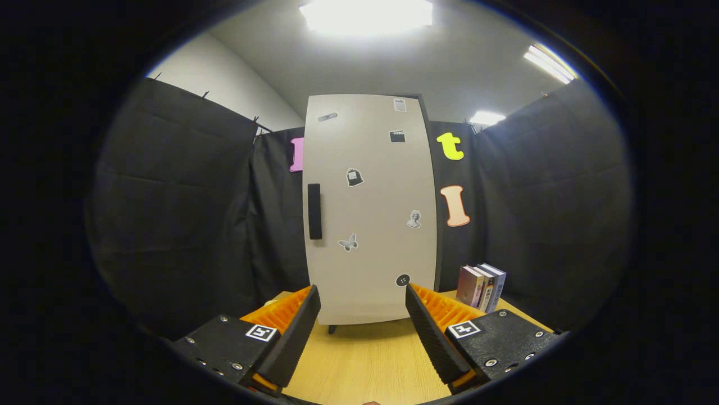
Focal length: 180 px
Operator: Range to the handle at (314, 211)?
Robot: 0.41 m.
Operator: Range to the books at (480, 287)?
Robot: 0.48 m.
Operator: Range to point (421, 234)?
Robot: 0.45 m.
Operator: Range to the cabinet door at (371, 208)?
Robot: 0.44 m.
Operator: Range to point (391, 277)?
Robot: 0.43 m.
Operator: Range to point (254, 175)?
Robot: 1.08 m.
